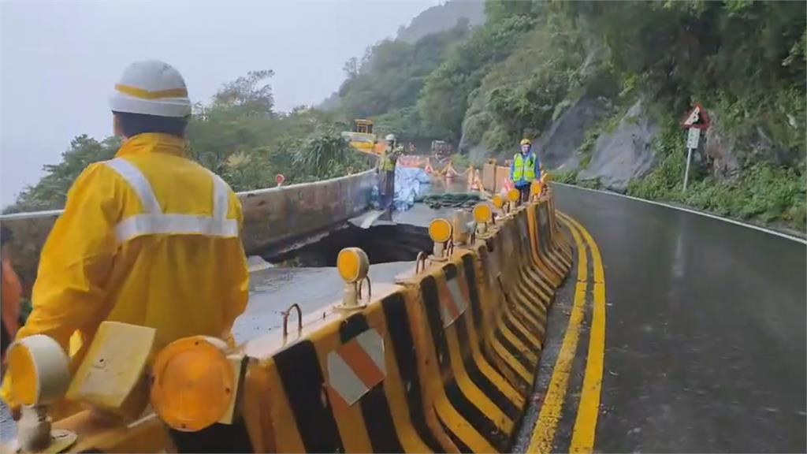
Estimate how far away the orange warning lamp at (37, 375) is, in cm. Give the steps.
Endpoints: (37, 334), (37, 405)
Real size ≈ 17.4 cm
Apparent size = 405 - 334 = 71 px
Focal length ≈ 780 px
Depth = focal length * real size / apparent size = 780 * 17.4 / 71 = 191.2 cm
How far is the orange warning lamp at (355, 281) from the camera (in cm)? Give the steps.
Endpoints: (352, 247), (355, 308)
Real size ≈ 26.7 cm
Apparent size = sqrt((355 - 352)^2 + (308 - 247)^2) = 61 px
Depth = focal length * real size / apparent size = 780 * 26.7 / 61 = 341.4 cm
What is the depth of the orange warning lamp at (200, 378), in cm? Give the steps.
Endpoints: (194, 336), (194, 431)
Real size ≈ 27.1 cm
Apparent size = 431 - 336 = 95 px
Depth = focal length * real size / apparent size = 780 * 27.1 / 95 = 222.5 cm
